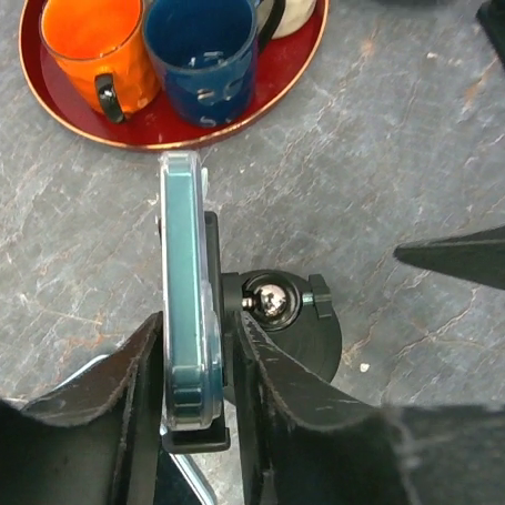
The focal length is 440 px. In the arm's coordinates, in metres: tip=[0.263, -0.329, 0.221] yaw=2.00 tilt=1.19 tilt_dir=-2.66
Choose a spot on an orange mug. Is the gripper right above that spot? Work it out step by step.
Orange mug: at (92, 39)
Going straight down, the gripper lands at: (199, 322)
Offset right in the picture ≈ -0.121 m
Offset up in the picture ≈ 0.293 m
Picture right, in the arm's axes = (cos(yaw), sin(yaw)) = (cos(2.00), sin(2.00)) = (-0.416, 0.909)
Picture up, in the arm's axes = (-sin(yaw), cos(yaw)) = (-0.909, -0.416)
Move = offset right × picture right + offset up × picture up = -0.121 × (-0.416, 0.909) + 0.293 × (-0.909, -0.416) = (-0.216, -0.232) m
New position = tip + move = (0.263, -0.329) + (-0.216, -0.232) = (0.047, -0.561) m
Length of the move = √((-0.216)² + (-0.232)²) = 0.317 m
Lined up (within 0.02 m)? 0.317 ≥ 0.02, so no
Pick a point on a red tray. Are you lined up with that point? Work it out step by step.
Red tray: at (154, 128)
Going straight down, the gripper lands at: (199, 322)
Offset right in the picture ≈ -0.070 m
Offset up in the picture ≈ 0.220 m
Picture right, in the arm's axes = (cos(yaw), sin(yaw)) = (cos(2.00), sin(2.00)) = (-0.416, 0.909)
Picture up, in the arm's axes = (-sin(yaw), cos(yaw)) = (-0.909, -0.416)
Move = offset right × picture right + offset up × picture up = -0.070 × (-0.416, 0.909) + 0.220 × (-0.909, -0.416) = (-0.171, -0.155) m
New position = tip + move = (0.263, -0.329) + (-0.171, -0.155) = (0.092, -0.484) m
Length of the move = √((-0.171)² + (-0.155)²) = 0.231 m
Lined up (within 0.02 m)? 0.231 ≥ 0.02, so no
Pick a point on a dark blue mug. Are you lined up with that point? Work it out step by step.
Dark blue mug: at (203, 43)
Going straight down, the gripper lands at: (199, 322)
Offset right in the picture ≈ -0.019 m
Offset up in the picture ≈ 0.280 m
Picture right, in the arm's axes = (cos(yaw), sin(yaw)) = (cos(2.00), sin(2.00)) = (-0.416, 0.909)
Picture up, in the arm's axes = (-sin(yaw), cos(yaw)) = (-0.909, -0.416)
Move = offset right × picture right + offset up × picture up = -0.019 × (-0.416, 0.909) + 0.280 × (-0.909, -0.416) = (-0.247, -0.134) m
New position = tip + move = (0.263, -0.329) + (-0.247, -0.134) = (0.016, -0.463) m
Length of the move = √((-0.247)² + (-0.134)²) = 0.281 m
Lined up (within 0.02 m)? 0.281 ≥ 0.02, so no
